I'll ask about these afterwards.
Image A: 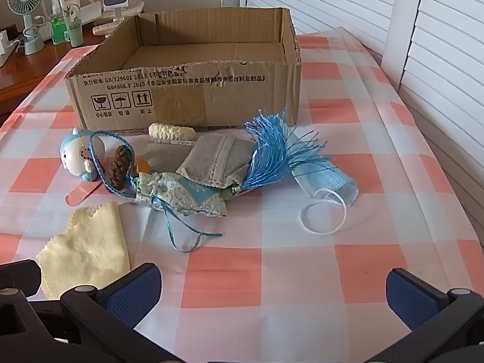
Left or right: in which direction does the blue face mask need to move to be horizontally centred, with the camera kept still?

left

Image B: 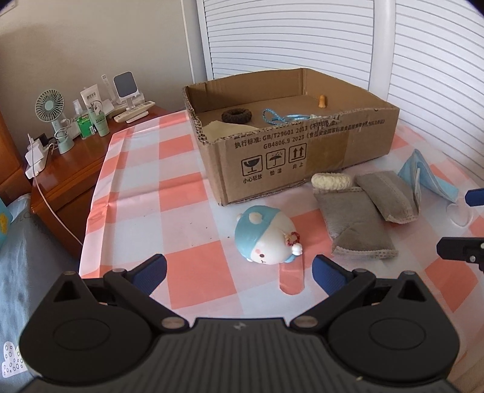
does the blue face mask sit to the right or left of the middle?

right

